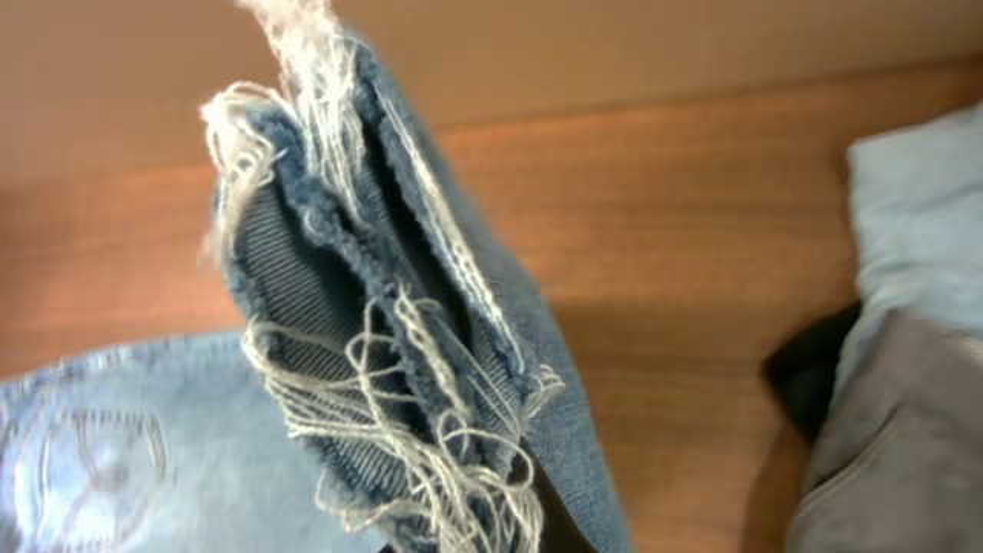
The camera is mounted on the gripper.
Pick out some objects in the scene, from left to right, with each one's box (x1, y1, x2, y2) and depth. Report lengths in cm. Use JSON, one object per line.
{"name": "light blue cloth", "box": [0, 332, 386, 553], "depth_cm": 46.9}
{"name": "black cloth", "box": [765, 301, 862, 444], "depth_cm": 32.4}
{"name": "gray cloth garment", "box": [788, 312, 983, 553], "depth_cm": 27.1}
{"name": "light blue cloth", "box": [836, 104, 983, 396], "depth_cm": 33.3}

